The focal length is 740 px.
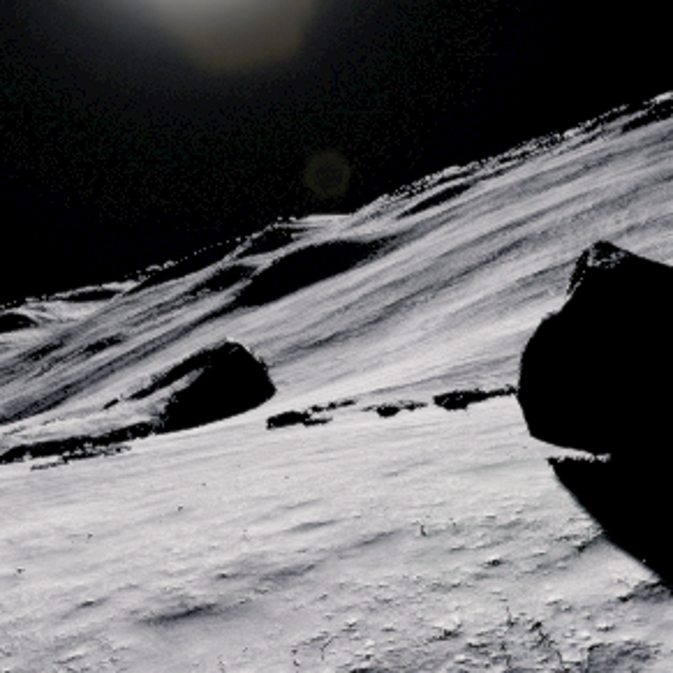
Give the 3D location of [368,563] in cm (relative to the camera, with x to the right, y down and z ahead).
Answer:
(31, 201, 697)

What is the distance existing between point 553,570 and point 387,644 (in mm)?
1464

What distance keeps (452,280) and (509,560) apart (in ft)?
228

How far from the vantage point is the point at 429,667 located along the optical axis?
16.5 feet

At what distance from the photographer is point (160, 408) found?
4795cm

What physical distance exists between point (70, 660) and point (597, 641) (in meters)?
4.18

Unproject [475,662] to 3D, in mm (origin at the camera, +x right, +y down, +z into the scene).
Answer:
(900, 2051, 4951)

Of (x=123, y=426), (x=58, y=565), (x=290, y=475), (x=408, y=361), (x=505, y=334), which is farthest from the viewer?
(x=123, y=426)

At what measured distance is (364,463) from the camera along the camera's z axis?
36.9 feet

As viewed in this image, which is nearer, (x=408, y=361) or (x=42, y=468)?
(x=42, y=468)

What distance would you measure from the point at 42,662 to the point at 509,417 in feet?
28.5

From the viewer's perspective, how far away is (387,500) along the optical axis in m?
8.76

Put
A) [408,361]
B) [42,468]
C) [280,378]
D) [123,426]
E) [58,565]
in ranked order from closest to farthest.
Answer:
1. [58,565]
2. [42,468]
3. [408,361]
4. [123,426]
5. [280,378]

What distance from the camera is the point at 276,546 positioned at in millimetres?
7962

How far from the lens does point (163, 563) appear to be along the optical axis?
27.4 ft

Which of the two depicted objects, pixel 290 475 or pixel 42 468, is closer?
pixel 290 475

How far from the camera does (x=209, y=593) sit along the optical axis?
7.16 meters

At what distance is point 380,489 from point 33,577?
4.14 metres

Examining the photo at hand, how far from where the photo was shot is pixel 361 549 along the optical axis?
24.1 feet

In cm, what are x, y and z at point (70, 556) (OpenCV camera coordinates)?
(-324, 264, 961)

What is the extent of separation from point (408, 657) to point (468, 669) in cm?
47

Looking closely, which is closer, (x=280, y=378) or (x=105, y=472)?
(x=105, y=472)

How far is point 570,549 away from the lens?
6.24 metres
